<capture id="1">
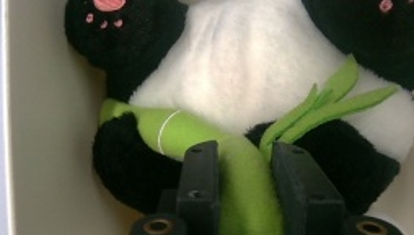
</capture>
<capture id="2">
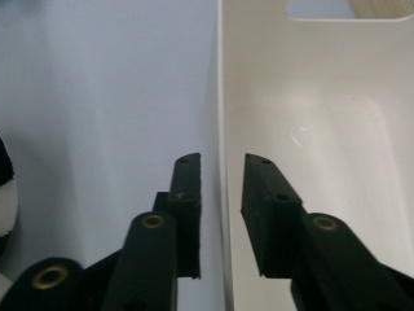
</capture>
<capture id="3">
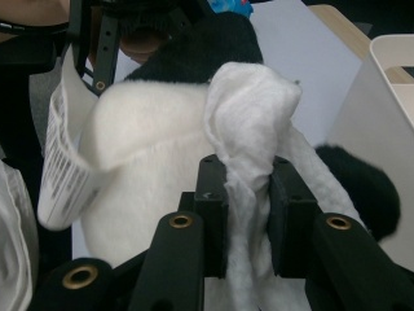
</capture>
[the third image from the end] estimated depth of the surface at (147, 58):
17.0 cm
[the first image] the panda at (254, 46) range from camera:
16.3 cm
